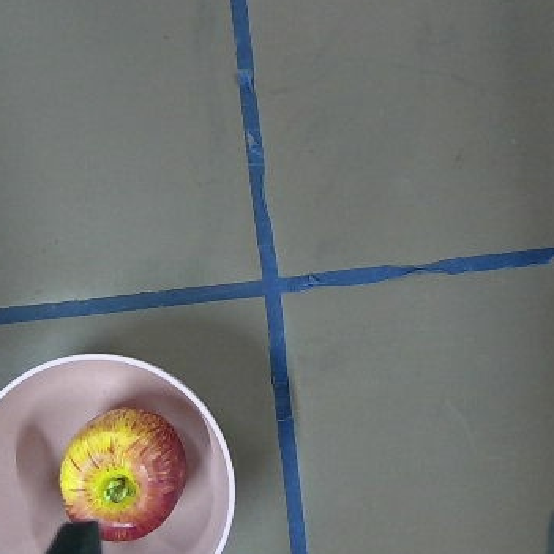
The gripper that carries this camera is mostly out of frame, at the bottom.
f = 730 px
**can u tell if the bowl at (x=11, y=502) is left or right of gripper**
Left

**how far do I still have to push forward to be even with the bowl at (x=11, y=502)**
Roughly 26.5 centimeters

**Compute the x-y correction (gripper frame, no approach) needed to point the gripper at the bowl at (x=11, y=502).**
Left 16.3 centimeters / down 10.4 centimeters

